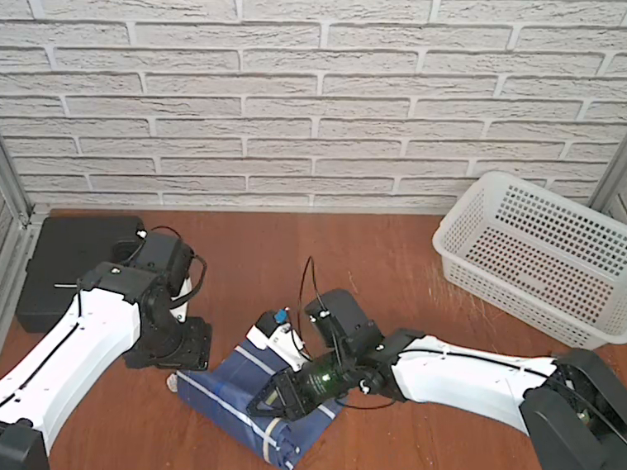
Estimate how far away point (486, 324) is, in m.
1.060
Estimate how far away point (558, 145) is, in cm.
115.1
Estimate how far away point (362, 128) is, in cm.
111.9
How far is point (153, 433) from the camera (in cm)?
93.2
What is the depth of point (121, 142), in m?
1.143
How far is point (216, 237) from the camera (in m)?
1.201
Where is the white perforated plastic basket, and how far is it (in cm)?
(578, 277), 112.0 cm
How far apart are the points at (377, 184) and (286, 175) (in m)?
0.189
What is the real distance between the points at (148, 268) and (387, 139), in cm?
61.9
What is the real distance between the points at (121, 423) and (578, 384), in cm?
66.8
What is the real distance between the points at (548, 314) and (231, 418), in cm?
53.8
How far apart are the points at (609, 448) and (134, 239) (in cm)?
83.3
